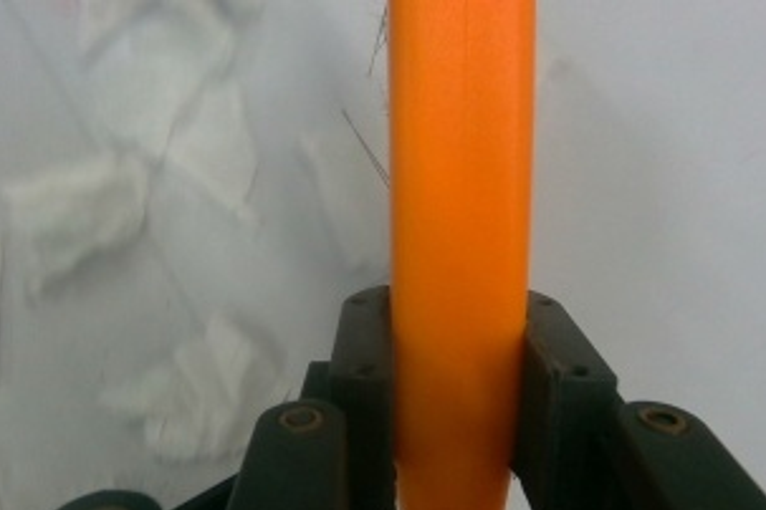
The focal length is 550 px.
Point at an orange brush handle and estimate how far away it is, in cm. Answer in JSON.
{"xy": [461, 41], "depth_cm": 7.8}
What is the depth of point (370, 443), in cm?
7.7
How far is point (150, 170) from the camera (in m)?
0.19
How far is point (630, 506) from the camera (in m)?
0.07
